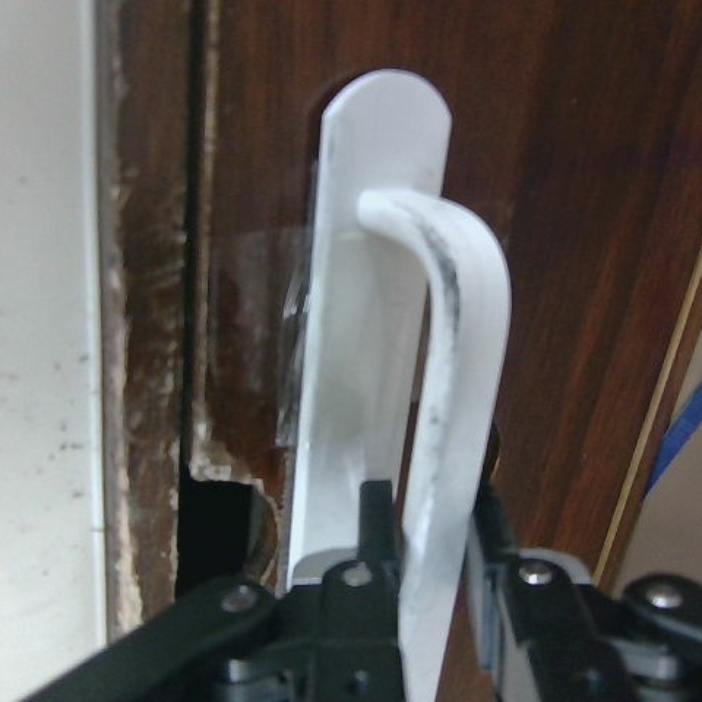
**What lateral offset do the fingertips have to make up to be aligned with the handle @ column 452, row 322?**
2mm right

**Give the up/down error between the gripper's forward axis and the handle @ column 452, row 322, measured in the wrist camera view.
(a) 51mm down
(b) 51mm up**
b

